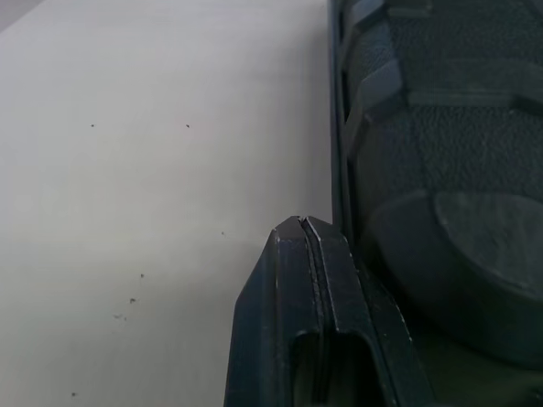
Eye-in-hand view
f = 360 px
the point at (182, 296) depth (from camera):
10.9 centimetres
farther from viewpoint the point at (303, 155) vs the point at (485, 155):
The point at (303, 155)
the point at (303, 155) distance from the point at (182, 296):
6.8 centimetres
